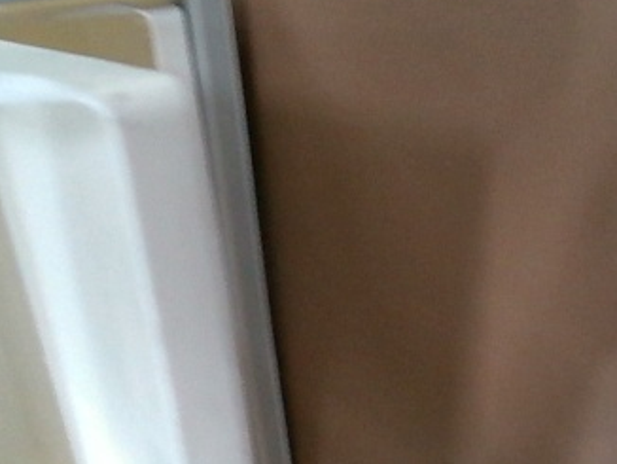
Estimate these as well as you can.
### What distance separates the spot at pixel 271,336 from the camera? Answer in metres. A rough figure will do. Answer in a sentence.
The estimated depth of the spot at pixel 271,336 from the camera is 0.30 metres.

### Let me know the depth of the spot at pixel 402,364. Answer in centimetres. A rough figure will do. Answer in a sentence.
From the lens, the spot at pixel 402,364 is about 22 centimetres away.

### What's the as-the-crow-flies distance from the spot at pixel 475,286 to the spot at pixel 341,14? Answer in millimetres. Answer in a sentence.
Measured point to point, the spot at pixel 475,286 and the spot at pixel 341,14 are 85 millimetres apart.

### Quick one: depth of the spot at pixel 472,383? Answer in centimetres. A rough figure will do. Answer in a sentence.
Measured from the camera, the spot at pixel 472,383 is 19 centimetres away.

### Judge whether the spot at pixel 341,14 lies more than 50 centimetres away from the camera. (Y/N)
N

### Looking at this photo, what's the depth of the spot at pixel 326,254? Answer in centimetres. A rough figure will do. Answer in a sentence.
From the viewpoint of this photo, the spot at pixel 326,254 is 25 centimetres away.

